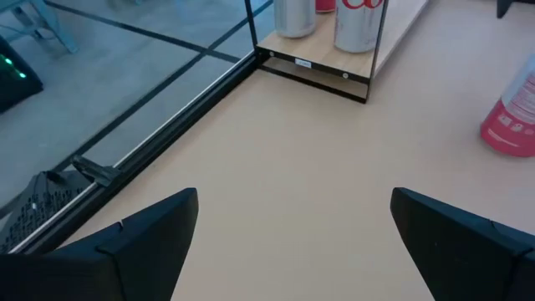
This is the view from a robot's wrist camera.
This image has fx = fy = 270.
**Question:** Fingertips: closer than 0.25 metres to the can at (359, 12)?
A: No
B: Yes
**Answer:** A

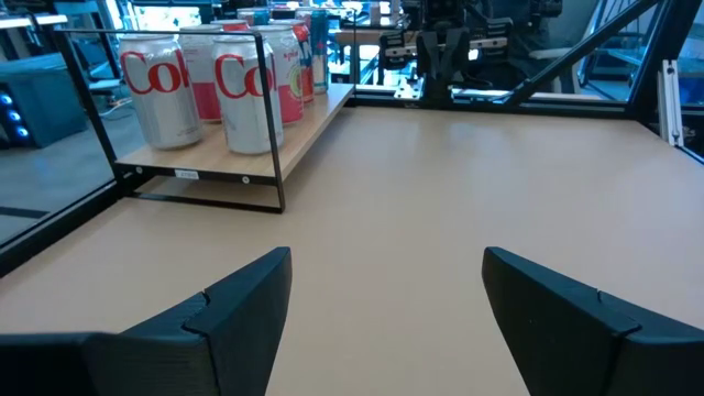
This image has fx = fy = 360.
**Question:** Fingertips: closer than 0.2 metres to the slim silver can at (152, 62)?
A: No
B: Yes
**Answer:** A

